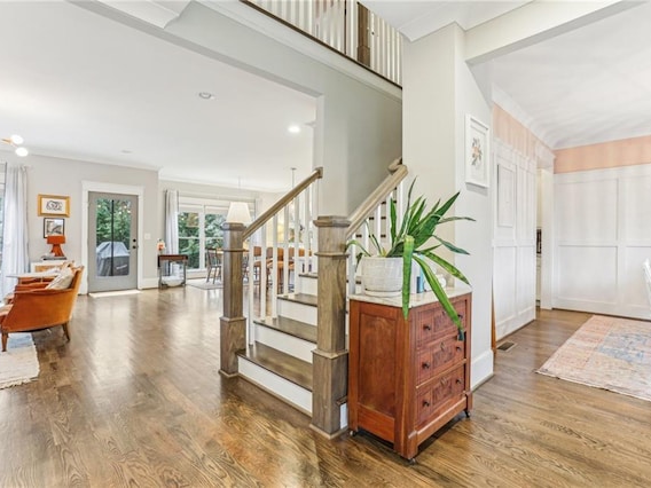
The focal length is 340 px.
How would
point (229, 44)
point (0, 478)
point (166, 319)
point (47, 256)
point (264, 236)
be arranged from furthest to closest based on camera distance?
point (47, 256) → point (166, 319) → point (264, 236) → point (229, 44) → point (0, 478)

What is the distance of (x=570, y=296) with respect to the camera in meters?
5.30

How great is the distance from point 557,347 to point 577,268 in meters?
2.38

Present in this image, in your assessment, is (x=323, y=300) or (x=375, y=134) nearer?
(x=323, y=300)

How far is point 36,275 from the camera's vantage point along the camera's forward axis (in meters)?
4.66

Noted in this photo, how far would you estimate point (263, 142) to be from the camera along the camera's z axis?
5718 mm

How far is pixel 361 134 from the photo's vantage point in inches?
141

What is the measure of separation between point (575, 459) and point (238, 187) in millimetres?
9629

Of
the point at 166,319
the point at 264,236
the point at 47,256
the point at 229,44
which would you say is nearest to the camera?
the point at 229,44

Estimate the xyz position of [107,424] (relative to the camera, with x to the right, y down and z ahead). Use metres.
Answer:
(-1.31, 1.08, 2.08)

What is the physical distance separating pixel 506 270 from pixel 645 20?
2446mm

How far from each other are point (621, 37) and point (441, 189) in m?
1.90

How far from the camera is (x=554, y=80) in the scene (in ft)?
11.0

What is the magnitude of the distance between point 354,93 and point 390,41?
3.66 feet

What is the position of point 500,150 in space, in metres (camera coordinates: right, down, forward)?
(1.97, -1.05, 3.84)

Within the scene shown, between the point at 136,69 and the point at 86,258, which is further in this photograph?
the point at 86,258

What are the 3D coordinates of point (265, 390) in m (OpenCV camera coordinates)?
(-0.43, 1.05, 2.47)

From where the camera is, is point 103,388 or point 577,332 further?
point 577,332

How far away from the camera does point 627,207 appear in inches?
191

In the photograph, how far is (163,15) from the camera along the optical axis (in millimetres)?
2061

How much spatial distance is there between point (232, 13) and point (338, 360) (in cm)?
245

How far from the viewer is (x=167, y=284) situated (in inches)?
311

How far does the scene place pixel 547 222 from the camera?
5444 mm
